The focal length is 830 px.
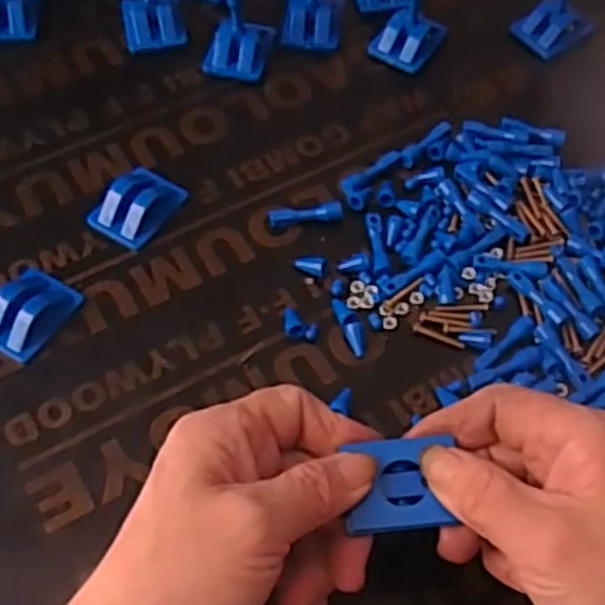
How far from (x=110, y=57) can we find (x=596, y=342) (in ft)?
1.076

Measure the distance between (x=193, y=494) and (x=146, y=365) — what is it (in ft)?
0.469

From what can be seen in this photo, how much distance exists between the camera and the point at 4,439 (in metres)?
0.383

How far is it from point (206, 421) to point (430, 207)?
207 millimetres

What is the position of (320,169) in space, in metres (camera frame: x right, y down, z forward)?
(0.011, -0.073, 0.465)

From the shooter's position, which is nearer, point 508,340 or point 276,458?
point 276,458

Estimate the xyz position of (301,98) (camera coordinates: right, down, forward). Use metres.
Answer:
(0.001, -0.118, 0.498)

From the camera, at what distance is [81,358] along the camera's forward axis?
0.405 meters

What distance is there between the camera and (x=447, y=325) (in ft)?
1.331

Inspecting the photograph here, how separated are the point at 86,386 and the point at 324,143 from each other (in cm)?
18.9

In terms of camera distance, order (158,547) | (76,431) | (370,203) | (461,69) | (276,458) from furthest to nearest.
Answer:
(461,69)
(370,203)
(76,431)
(276,458)
(158,547)

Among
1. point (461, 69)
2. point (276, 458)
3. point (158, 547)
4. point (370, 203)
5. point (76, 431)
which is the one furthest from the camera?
point (461, 69)

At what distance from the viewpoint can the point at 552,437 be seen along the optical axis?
0.281 metres

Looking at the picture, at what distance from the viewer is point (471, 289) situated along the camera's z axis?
16.49 inches

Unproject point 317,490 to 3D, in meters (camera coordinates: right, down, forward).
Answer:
(0.005, 0.064, 0.280)

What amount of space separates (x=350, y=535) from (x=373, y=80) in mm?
299

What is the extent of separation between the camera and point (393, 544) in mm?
341

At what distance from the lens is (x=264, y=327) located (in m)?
0.412

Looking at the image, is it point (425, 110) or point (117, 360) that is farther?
point (425, 110)

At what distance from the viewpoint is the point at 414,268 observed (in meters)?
0.422

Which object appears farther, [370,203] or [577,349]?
[370,203]

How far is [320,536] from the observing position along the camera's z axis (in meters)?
0.300

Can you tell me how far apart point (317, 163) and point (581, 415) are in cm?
23.8
